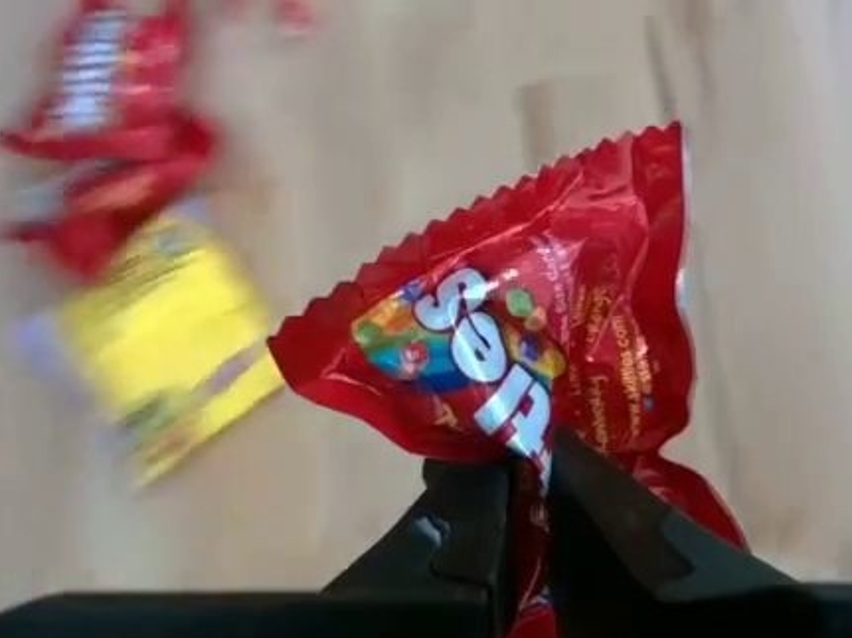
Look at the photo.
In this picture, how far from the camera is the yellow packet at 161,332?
21.3 centimeters.
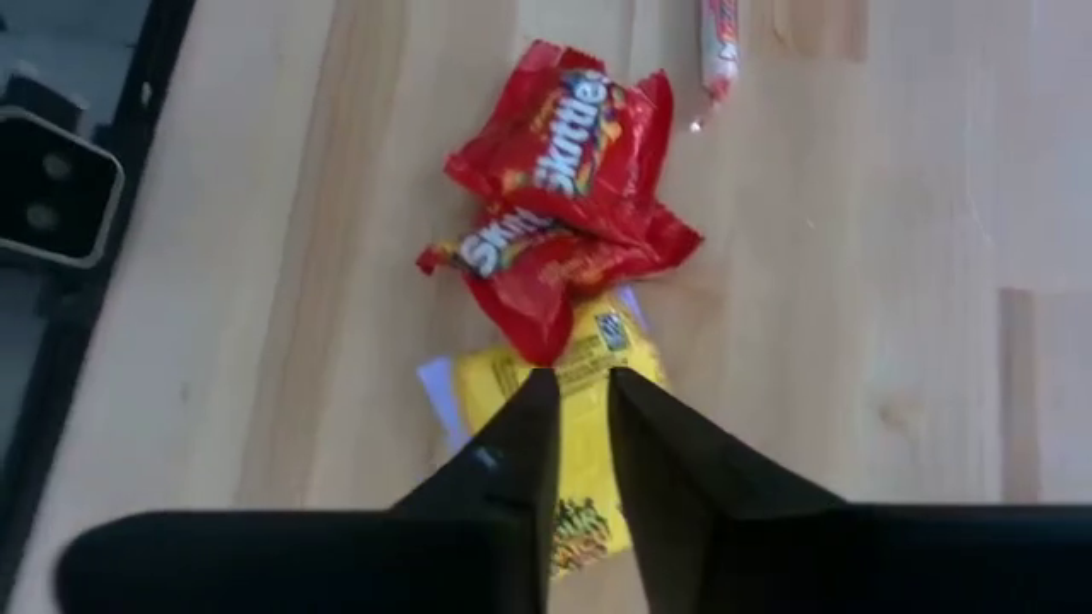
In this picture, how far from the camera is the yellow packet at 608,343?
17.8 centimeters.
